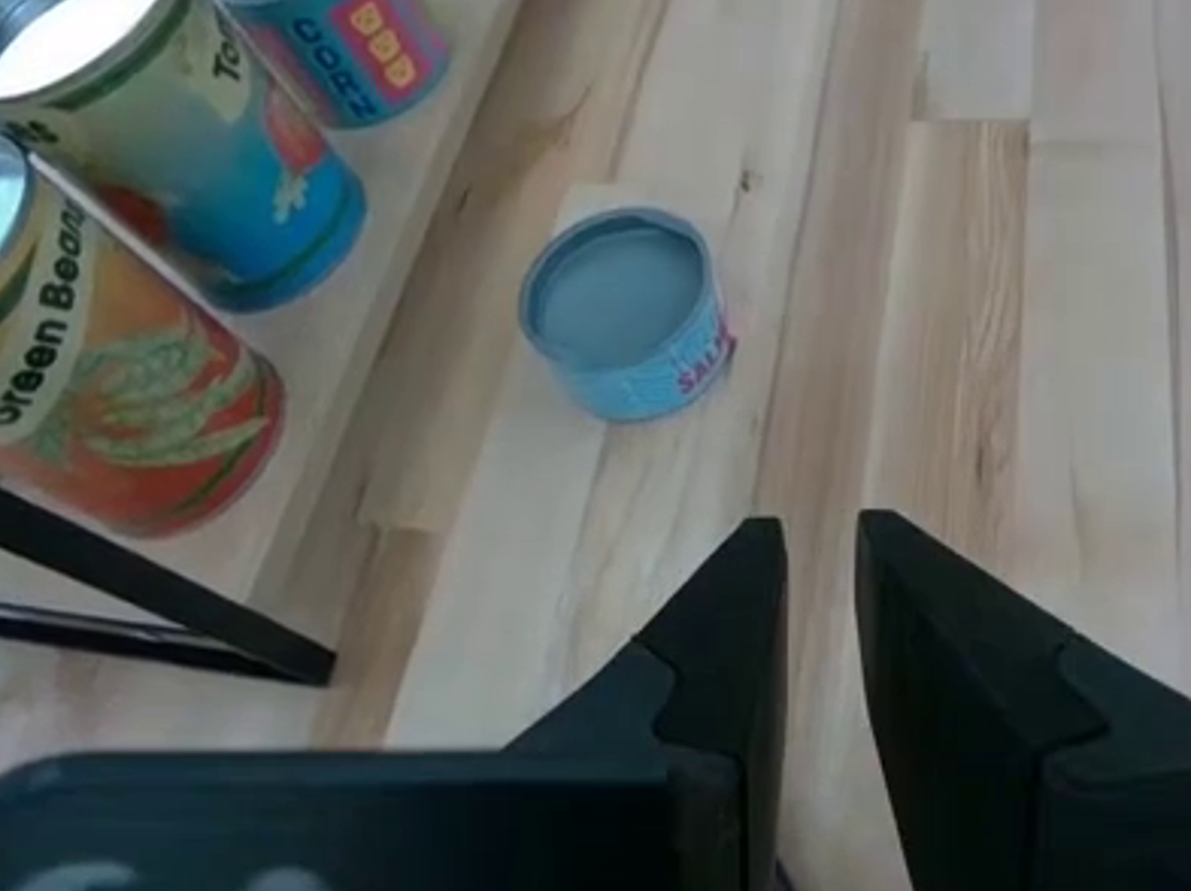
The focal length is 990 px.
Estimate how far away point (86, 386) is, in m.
0.24
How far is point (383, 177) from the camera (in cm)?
35.2
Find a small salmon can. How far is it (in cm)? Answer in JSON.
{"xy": [625, 319], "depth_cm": 32.2}
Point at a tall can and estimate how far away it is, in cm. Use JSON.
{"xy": [98, 53], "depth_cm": 25.2}
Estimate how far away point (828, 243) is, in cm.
35.1
